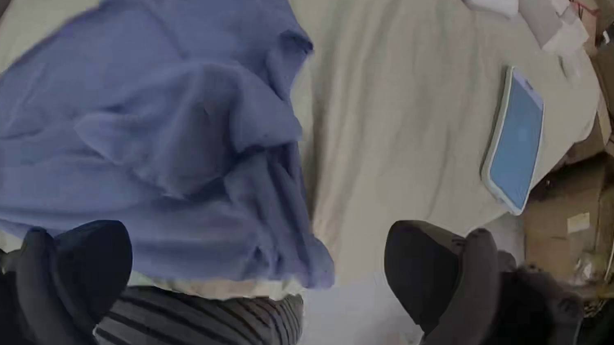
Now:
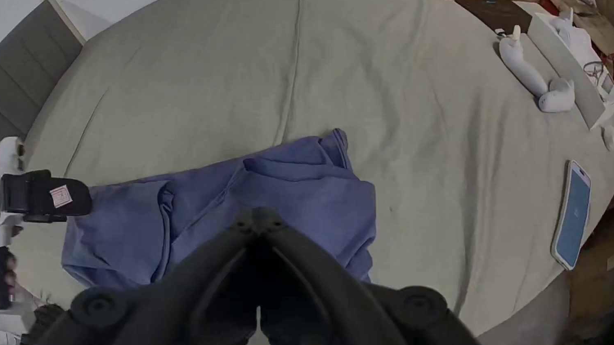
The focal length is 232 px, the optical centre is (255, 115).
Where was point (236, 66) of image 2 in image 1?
out of view
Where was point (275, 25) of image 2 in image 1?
out of view
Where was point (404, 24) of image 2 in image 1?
out of view
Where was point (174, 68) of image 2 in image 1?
out of view
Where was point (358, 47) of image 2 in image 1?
out of view
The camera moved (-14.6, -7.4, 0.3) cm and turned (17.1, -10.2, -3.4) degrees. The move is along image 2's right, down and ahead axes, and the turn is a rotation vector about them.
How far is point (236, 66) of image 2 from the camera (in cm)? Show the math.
Match in image 1: out of view, so can't triangulate
Estimated depth ~ 42.5 cm
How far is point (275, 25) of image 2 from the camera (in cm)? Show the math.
Match in image 1: out of view, so can't triangulate
Estimated depth ~ 47.9 cm
